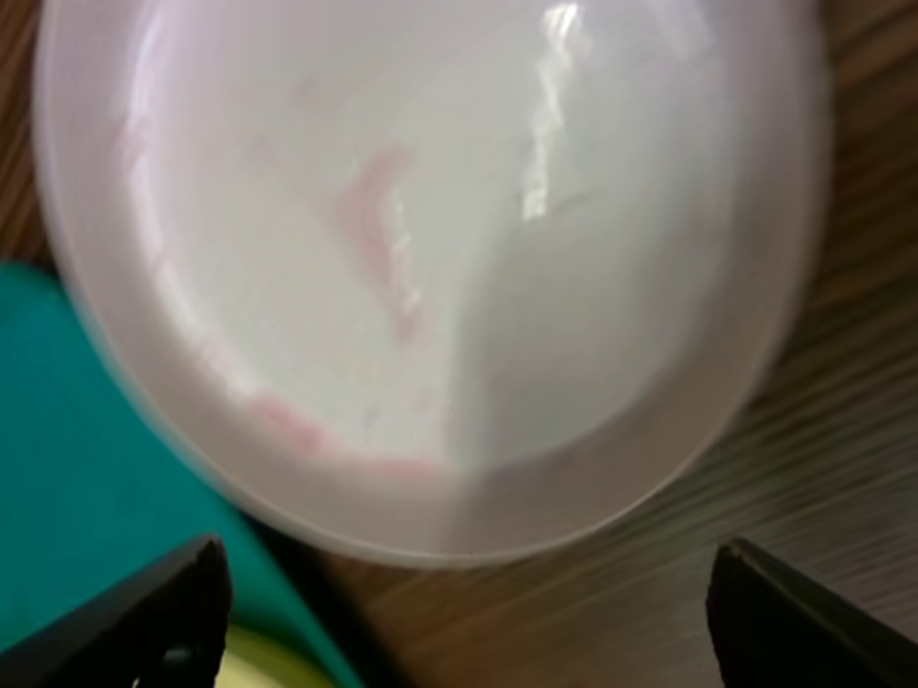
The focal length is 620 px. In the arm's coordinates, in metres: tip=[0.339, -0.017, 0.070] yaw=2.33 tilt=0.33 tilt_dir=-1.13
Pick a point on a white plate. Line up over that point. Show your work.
White plate: at (431, 218)
Where the gripper would land: (557, 383)
Error right in the picture: about -0.034 m
Error up in the picture: about 0.042 m
Picture right, in the arm's axes = (cos(yaw), sin(yaw)) = (cos(2.33), sin(2.33)) = (-0.688, 0.725)
Picture up, in the arm's axes = (-sin(yaw), cos(yaw)) = (-0.725, -0.688)
Move = error right * picture right + error up * picture up = -0.034 * (-0.688, 0.725) + 0.042 * (-0.725, -0.688) = (-0.007, -0.054) m
Goal = tip + move = (0.339, -0.017) + (-0.007, -0.054) = (0.332, -0.071) m
Distance to move = sqrt((-0.007)^2 + (-0.054)^2) = 0.054 m
Lined up already (within 0.02 m)? 0.054 >= 0.02, so no
